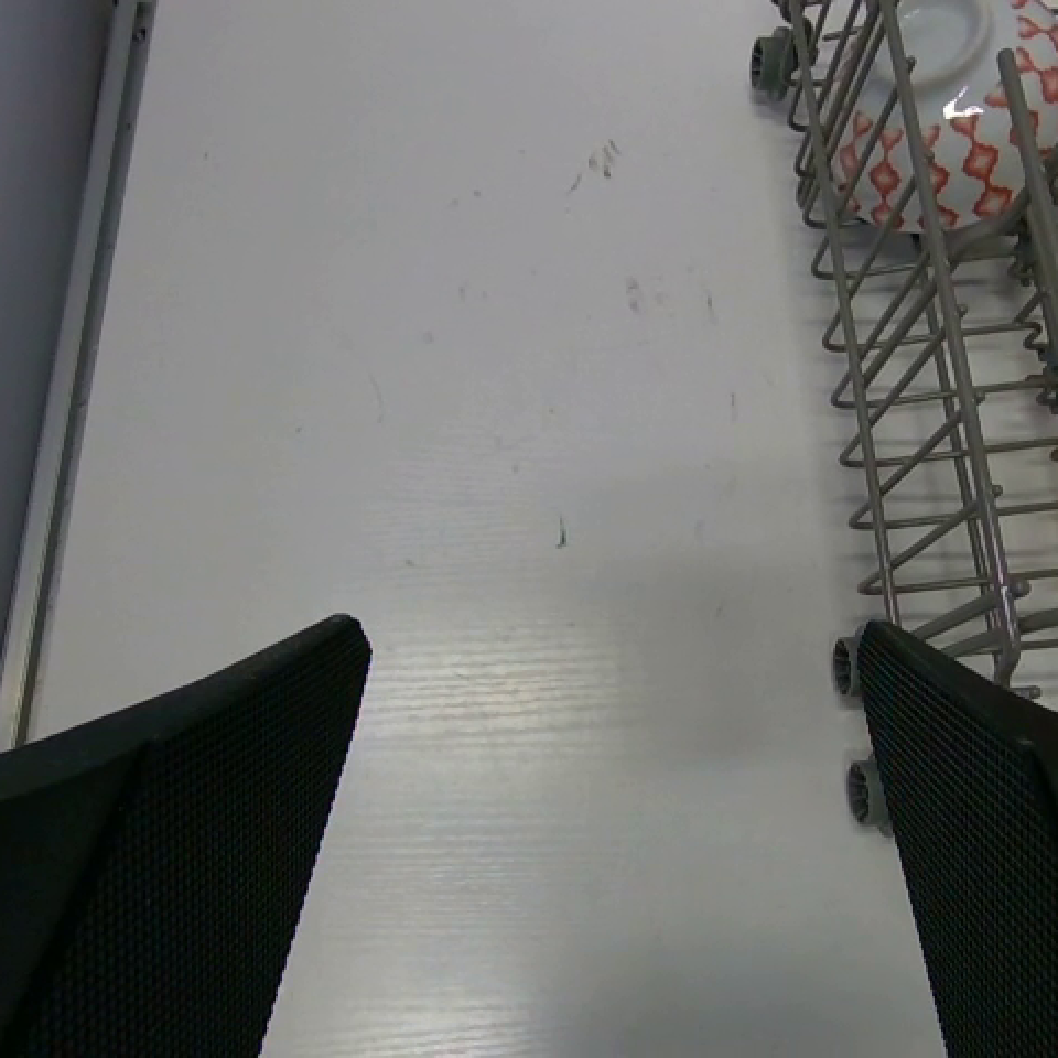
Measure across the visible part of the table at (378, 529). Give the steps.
Real span ≈ 35.9 cm
Edge pixels: (69, 529), (849, 529)
Span in pixels = 849 - 69 = 780 px
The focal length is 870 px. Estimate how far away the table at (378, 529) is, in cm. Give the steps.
Depth = focal length · real span / span in pixels = 870 · 35.9 / 780 = 40.0 cm
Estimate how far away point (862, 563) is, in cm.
40.7
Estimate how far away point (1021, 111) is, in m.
0.238
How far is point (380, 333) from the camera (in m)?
0.426
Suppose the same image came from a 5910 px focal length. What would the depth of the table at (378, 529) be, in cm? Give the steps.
Depth = focal length · real span / span in pixels = 5910 · 35.9 / 780 = 272.0 cm
